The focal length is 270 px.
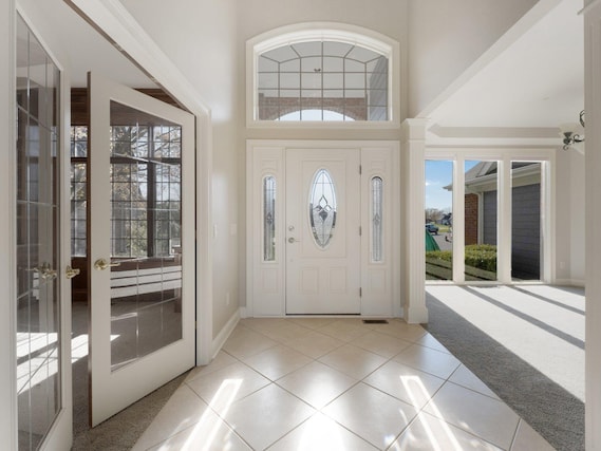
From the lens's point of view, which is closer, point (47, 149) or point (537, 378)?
point (47, 149)

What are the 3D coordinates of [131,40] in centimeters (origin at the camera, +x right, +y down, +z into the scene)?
(-85, -94, 142)

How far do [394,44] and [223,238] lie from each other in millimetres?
3125

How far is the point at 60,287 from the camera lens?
1.43 meters

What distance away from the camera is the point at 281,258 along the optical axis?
3.42 m

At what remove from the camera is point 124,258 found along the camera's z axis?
6.13 ft

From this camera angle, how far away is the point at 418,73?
3.02 meters

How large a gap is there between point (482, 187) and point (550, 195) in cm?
118

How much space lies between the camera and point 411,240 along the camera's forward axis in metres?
3.15

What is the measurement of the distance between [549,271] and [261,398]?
5.78 meters

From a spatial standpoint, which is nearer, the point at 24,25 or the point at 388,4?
the point at 24,25

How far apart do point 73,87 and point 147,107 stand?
3.13 metres

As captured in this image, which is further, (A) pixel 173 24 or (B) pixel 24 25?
(A) pixel 173 24

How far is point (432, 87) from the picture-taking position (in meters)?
2.68

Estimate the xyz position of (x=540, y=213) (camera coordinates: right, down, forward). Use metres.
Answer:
(4.59, -0.22, 4.97)

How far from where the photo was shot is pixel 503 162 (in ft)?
16.1

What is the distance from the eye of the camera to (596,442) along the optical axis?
106cm

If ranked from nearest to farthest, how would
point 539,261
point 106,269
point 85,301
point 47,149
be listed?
1. point 47,149
2. point 106,269
3. point 85,301
4. point 539,261

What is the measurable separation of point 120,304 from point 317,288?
6.99 ft

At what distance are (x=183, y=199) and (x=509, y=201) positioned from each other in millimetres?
5537

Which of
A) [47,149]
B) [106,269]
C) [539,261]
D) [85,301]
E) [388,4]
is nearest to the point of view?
[47,149]

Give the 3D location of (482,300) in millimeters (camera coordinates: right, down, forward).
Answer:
(2781, 1144, 4016)

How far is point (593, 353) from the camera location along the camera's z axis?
108 cm
